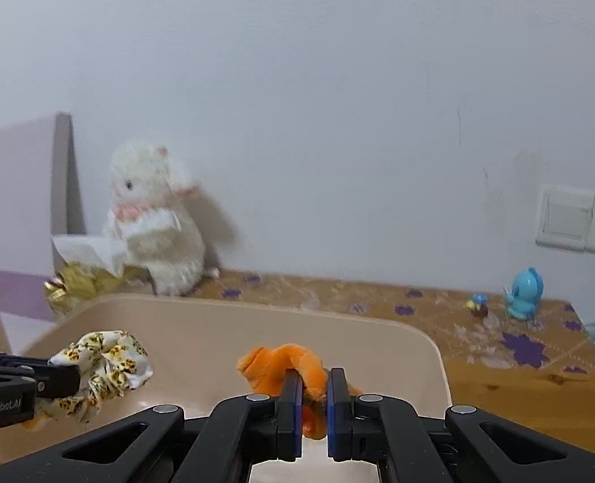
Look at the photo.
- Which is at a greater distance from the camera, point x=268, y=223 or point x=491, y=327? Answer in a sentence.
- Point x=268, y=223 is further.
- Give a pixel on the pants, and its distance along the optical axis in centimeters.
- No pants in view, so I can't say.
